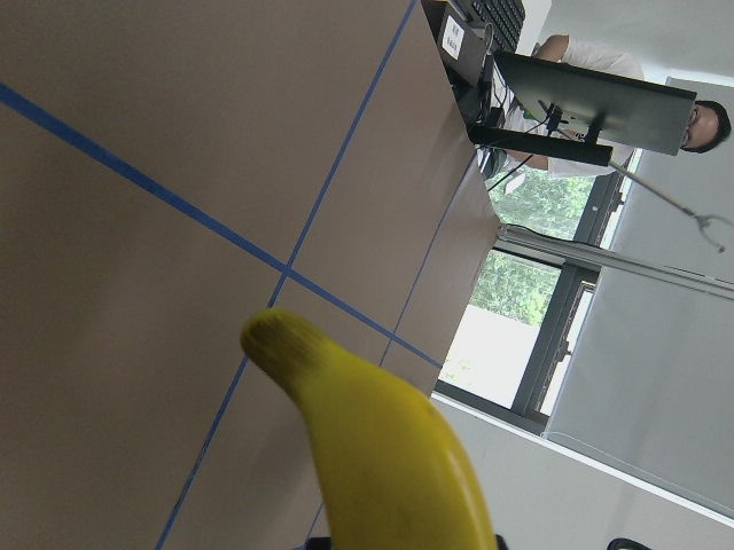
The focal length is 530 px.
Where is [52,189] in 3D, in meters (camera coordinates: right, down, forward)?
(-0.215, -0.060, 0.362)

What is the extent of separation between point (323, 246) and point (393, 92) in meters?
0.231

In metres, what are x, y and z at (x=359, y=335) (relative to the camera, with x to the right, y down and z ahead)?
(-0.012, 0.094, 0.862)

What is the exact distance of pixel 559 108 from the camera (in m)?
1.056

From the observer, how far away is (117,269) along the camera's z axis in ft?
1.404

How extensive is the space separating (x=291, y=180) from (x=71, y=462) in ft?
1.116

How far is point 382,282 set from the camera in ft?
2.860

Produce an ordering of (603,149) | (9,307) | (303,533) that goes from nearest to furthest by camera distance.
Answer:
(9,307) < (303,533) < (603,149)

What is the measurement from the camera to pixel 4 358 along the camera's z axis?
1.209 ft

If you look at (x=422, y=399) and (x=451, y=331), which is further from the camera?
(x=451, y=331)

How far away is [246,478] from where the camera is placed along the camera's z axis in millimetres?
692

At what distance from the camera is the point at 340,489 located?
122 millimetres

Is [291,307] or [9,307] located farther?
[291,307]

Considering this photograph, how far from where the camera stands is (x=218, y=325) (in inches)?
21.82

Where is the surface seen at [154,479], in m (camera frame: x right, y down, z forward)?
(-0.216, 0.206, 0.540)

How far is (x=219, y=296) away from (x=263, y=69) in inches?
8.85

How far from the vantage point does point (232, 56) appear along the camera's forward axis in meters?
0.461

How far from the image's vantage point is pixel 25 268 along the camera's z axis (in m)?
0.363

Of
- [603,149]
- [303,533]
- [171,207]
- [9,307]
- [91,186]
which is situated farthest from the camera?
[603,149]

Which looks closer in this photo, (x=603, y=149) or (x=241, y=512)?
(x=241, y=512)

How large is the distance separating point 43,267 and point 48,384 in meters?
0.095

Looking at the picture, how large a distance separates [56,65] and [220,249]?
21.9 cm

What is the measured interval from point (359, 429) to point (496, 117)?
133.3cm
